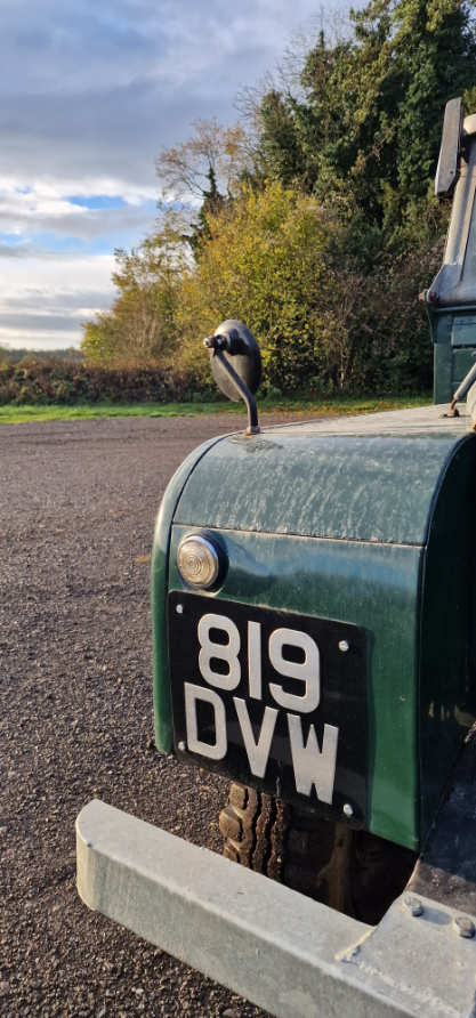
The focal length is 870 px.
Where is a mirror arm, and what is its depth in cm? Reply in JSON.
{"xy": [234, 378], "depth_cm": 122.7}
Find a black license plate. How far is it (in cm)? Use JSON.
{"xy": [272, 701], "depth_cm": 102.7}
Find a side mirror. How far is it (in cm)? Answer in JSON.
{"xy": [236, 365], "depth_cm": 123.5}
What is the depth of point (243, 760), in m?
1.07
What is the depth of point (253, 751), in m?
1.06
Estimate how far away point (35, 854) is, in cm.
151.1
